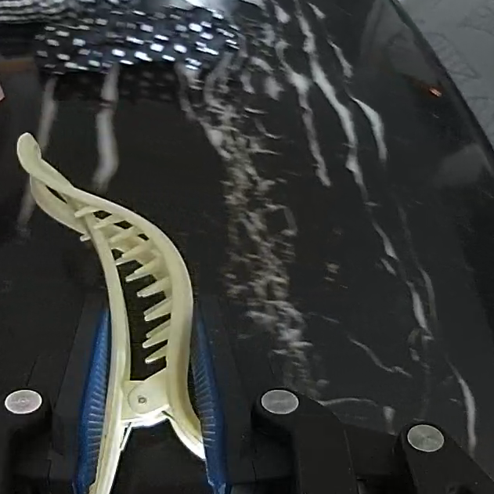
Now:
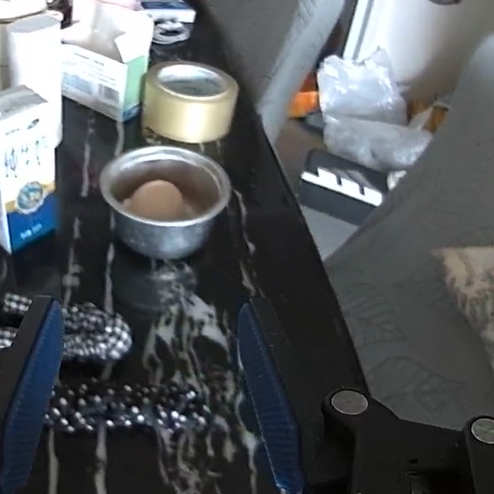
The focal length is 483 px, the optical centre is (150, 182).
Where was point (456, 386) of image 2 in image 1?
out of view
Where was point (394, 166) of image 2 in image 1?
hidden
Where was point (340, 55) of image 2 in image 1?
out of view
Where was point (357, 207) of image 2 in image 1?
hidden
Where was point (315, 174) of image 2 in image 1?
hidden
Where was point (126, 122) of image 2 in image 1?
out of view
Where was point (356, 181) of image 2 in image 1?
hidden
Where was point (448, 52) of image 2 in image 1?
out of view
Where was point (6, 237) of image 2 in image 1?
out of view
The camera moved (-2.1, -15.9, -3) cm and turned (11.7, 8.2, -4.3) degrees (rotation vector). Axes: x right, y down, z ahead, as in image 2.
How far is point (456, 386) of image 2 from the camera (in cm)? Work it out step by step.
In image 1: out of view, so can't triangulate
Estimated depth ≈ 35.4 cm
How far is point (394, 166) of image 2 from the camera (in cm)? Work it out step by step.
In image 1: hidden, so can't triangulate
Estimated depth ≈ 164.6 cm
